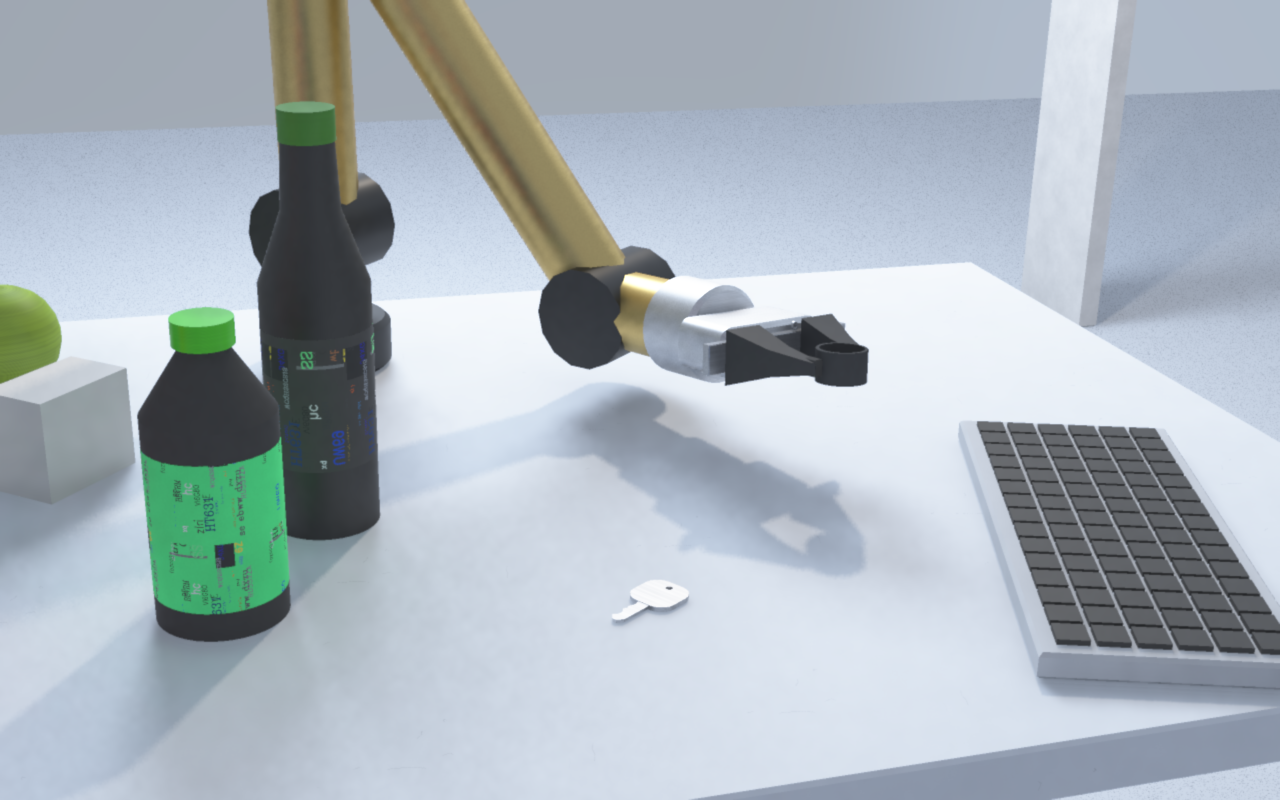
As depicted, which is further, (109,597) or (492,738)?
(109,597)

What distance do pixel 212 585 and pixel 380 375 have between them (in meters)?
0.379

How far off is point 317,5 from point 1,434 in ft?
1.109

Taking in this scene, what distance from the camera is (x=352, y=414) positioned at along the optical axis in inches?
34.52

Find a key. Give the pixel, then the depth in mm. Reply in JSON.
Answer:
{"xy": [653, 599], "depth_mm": 831}

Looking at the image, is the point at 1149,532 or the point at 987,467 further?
the point at 987,467

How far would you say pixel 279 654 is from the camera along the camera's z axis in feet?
2.551

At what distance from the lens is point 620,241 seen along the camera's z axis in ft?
13.155

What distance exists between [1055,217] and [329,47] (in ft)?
8.739

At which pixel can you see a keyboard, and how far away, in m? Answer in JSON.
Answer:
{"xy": [1120, 558], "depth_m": 0.855}

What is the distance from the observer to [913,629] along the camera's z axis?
0.814 m

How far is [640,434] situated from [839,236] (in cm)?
312.0

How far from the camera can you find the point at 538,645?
31.14 inches

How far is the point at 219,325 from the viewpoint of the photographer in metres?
0.754

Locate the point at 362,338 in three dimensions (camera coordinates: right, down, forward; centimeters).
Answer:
(-14.7, -3.3, 87.0)

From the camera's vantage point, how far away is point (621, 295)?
3.474 ft

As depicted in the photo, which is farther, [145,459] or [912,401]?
[912,401]

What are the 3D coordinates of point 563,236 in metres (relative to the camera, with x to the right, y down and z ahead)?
(-0.050, -0.106, 1.068)

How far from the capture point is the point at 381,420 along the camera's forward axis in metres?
1.061
